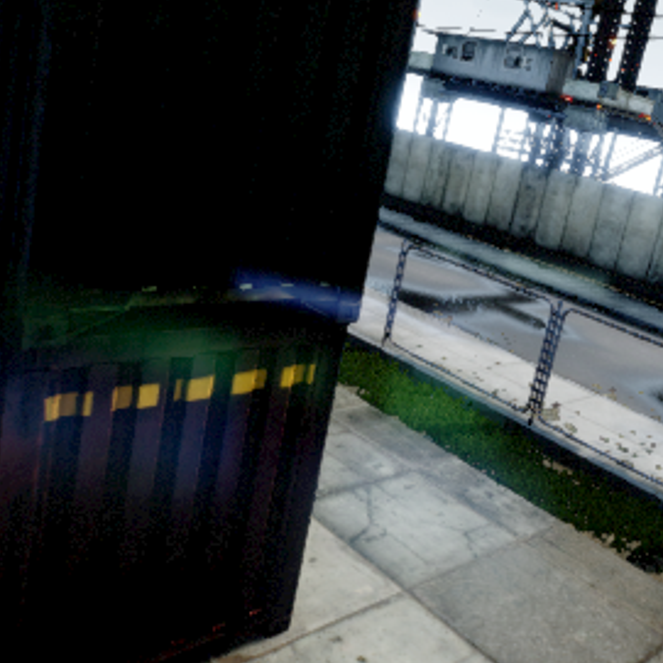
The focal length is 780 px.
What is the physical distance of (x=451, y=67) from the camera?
117 ft

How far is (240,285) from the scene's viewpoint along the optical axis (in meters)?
5.73

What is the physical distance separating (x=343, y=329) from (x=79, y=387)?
212 cm

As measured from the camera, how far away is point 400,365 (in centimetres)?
1518

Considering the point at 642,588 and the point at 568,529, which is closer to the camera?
the point at 642,588

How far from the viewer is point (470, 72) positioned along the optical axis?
1367 inches

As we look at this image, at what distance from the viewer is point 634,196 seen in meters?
25.2

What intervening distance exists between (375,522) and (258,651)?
2.60 metres

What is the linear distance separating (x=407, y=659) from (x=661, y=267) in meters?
20.8

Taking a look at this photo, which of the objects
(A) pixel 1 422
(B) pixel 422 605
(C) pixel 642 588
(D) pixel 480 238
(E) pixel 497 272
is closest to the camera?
(A) pixel 1 422

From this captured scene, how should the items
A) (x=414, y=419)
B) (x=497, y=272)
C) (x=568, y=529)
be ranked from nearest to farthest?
(x=568, y=529)
(x=414, y=419)
(x=497, y=272)

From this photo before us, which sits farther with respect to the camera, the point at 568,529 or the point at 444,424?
the point at 444,424

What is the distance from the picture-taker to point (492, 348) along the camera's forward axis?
55.3 ft

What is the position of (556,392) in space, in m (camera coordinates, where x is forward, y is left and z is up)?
(14.80, -4.41, -1.17)

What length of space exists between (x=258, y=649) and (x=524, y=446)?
21.3ft

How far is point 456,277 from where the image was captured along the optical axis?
78.9ft

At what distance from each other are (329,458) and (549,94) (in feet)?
85.3

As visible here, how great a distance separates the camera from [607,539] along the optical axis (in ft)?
33.3

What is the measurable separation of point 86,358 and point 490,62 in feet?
106

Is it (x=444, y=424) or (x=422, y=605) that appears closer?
(x=422, y=605)

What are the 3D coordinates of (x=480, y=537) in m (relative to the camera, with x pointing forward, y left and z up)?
(9.43, -1.84, -2.46)

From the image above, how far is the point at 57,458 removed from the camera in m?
5.42

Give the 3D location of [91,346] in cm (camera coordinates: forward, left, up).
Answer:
(524, 147, -7)
